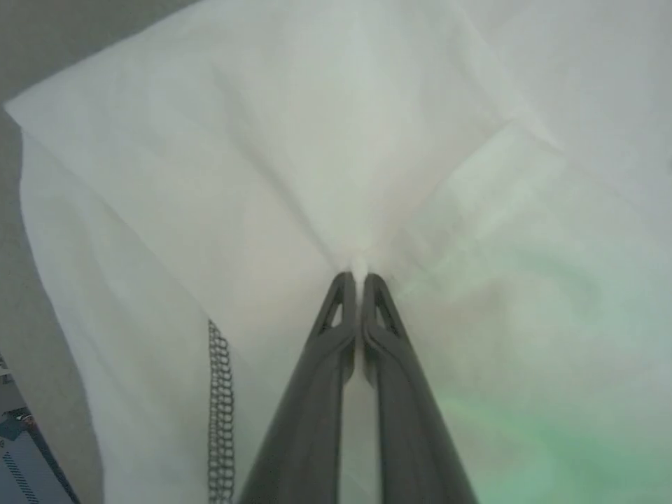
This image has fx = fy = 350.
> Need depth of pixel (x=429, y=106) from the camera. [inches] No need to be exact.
about 4 in
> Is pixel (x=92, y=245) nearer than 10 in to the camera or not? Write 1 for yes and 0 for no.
1
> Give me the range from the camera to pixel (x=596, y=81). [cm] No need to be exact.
about 11 cm
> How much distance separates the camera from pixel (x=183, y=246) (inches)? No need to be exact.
about 5 in
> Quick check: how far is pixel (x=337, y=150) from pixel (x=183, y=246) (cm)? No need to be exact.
about 6 cm
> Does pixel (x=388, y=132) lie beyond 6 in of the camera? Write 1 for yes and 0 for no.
0
